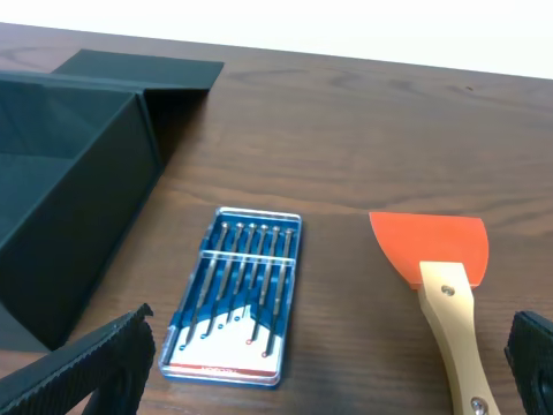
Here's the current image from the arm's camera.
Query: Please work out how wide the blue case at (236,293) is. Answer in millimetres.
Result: 73 mm.
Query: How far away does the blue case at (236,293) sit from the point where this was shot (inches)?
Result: 10.3 in.
